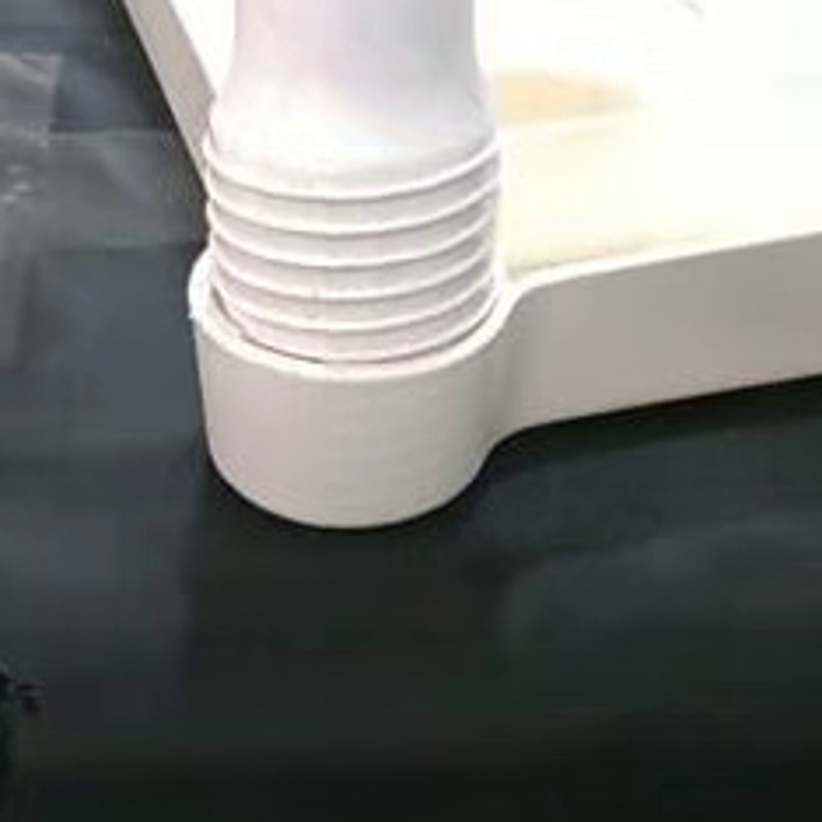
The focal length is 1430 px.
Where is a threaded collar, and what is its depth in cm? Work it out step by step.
Position in the image: (351, 264)
Edges: (210, 257), (493, 250)
Size in pixels = sqrt((493 - 210)**2 + (257 - 250)**2) = 283 px
Physical size ~ 4.5 cm
Depth = focal length * physical size / size in pixels = 1430 * 4.5 / 283 = 22.7 cm
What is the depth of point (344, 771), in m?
0.222
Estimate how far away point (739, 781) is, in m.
0.225
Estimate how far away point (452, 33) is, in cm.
20.1
